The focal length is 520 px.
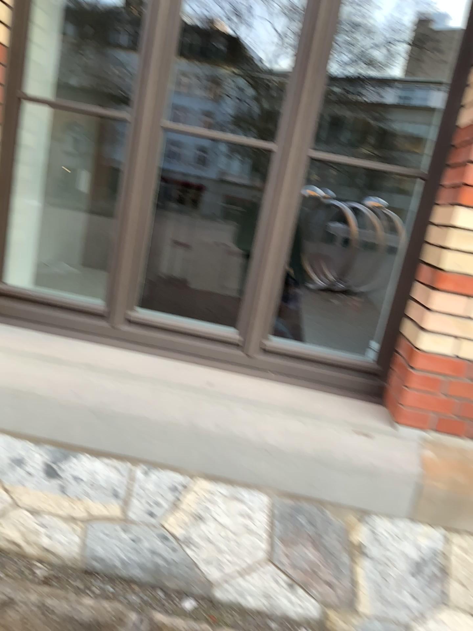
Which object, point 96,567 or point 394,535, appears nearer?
point 394,535

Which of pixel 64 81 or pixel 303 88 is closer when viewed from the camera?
pixel 303 88

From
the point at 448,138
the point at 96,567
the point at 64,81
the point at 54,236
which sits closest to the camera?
the point at 448,138

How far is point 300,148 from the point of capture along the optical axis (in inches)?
78.1

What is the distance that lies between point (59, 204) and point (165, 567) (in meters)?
3.34

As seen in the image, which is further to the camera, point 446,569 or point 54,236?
point 54,236

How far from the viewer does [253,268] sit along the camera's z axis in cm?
208

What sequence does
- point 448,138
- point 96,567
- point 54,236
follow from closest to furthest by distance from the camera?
point 448,138 → point 96,567 → point 54,236

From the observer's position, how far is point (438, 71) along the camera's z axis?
1940 mm

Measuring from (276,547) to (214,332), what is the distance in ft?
2.81

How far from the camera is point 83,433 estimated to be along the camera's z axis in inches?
75.1

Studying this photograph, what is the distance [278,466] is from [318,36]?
60.9 inches

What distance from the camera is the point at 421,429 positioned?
1.91 m

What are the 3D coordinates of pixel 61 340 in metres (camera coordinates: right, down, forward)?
(-0.69, 0.13, 2.08)

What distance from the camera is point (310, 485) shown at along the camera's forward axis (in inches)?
73.8

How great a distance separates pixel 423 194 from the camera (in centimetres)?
198

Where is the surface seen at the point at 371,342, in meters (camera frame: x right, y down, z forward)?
(0.60, 0.15, 2.31)

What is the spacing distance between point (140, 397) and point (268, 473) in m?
0.54

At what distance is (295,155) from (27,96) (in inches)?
43.2

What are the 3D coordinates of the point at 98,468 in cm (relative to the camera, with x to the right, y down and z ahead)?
(-51, 59, 194)

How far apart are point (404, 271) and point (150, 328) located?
105 centimetres

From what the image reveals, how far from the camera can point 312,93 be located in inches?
76.4

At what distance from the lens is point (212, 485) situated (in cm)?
192
